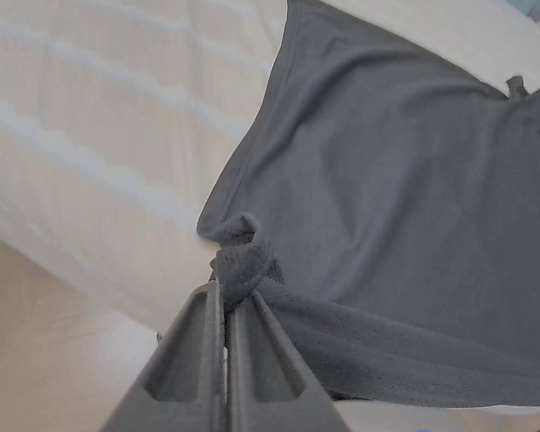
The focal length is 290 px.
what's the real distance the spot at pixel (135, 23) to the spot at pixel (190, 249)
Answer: approx. 213 millimetres
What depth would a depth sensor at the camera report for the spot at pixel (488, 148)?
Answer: approx. 299 millimetres
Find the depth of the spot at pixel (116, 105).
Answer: approx. 178 millimetres
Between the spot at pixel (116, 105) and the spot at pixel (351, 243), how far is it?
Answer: approx. 192 millimetres
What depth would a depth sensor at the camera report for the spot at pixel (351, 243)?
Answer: approx. 198 millimetres
